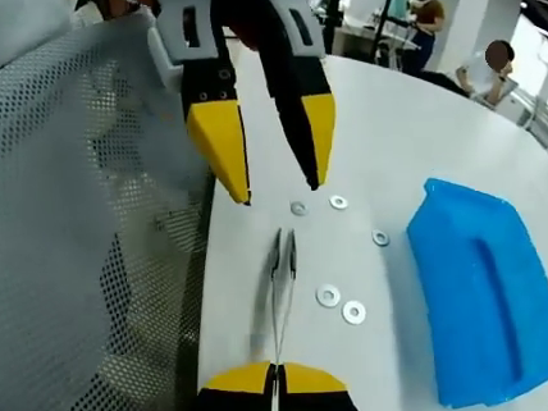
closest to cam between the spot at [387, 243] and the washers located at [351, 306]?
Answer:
the washers located at [351, 306]
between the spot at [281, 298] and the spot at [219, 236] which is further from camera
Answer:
the spot at [219, 236]
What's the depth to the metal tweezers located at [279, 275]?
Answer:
17 centimetres
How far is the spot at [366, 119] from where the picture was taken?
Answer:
36 centimetres
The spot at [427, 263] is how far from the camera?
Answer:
18 centimetres
